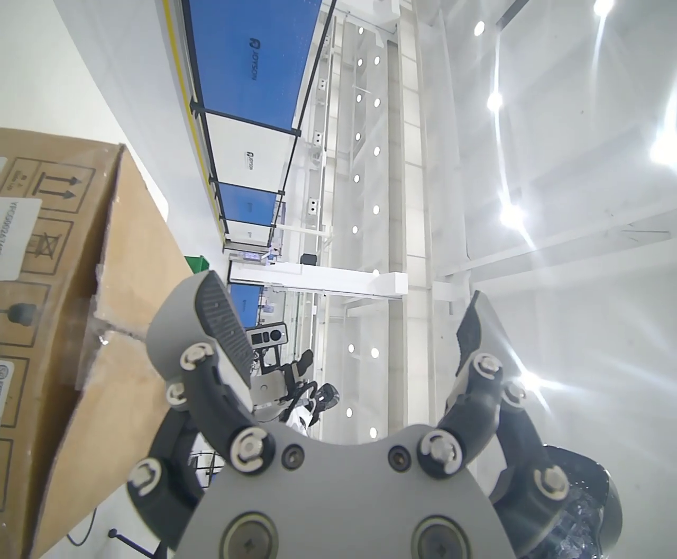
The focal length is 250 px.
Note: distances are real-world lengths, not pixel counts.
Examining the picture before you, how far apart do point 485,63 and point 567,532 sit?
5984 mm

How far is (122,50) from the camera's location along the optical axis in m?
1.287

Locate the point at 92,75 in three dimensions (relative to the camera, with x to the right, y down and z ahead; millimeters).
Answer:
(-1247, -1003, 1104)

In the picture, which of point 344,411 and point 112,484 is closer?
point 112,484

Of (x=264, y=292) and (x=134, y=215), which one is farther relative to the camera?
(x=264, y=292)

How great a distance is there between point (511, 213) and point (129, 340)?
461.6 cm

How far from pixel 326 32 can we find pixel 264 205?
9.146 feet

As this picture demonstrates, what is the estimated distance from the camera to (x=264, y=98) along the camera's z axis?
243.3cm

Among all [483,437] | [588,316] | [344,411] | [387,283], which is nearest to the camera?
[483,437]

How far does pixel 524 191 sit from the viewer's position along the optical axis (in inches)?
141.34

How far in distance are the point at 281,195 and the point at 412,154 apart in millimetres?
3190

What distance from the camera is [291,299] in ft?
23.182

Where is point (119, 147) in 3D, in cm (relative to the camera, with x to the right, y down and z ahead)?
(-14.8, -8.6, 15.5)

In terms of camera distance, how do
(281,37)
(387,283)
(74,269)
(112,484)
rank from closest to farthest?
1. (74,269)
2. (112,484)
3. (281,37)
4. (387,283)

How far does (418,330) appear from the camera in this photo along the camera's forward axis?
202.97 inches

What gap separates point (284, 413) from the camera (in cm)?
34.1

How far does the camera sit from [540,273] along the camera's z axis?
11.068ft

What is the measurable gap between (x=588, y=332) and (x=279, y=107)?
431.5cm

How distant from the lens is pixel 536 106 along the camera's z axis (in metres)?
3.419

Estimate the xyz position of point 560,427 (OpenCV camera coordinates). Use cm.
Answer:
(275.9, 191.1, 302.6)

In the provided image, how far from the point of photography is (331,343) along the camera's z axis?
6.860 meters

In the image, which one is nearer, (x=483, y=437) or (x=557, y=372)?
(x=483, y=437)

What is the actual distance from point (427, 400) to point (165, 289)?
5527 mm
